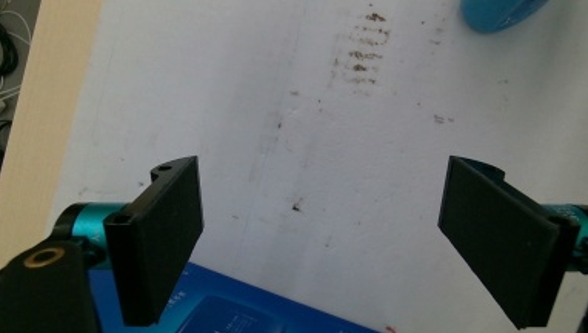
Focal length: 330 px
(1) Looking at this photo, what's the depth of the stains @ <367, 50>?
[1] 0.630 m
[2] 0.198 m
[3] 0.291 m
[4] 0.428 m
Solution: [3]
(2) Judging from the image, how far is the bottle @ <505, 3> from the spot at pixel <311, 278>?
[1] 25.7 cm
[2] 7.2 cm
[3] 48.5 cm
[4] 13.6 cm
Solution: [1]
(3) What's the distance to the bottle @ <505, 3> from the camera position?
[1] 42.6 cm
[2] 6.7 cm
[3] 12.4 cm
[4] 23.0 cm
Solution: [4]
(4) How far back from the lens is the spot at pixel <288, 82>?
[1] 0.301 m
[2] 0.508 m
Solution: [1]
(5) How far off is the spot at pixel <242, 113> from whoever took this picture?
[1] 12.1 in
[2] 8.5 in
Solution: [1]
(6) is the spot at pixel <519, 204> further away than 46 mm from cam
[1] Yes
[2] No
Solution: [1]
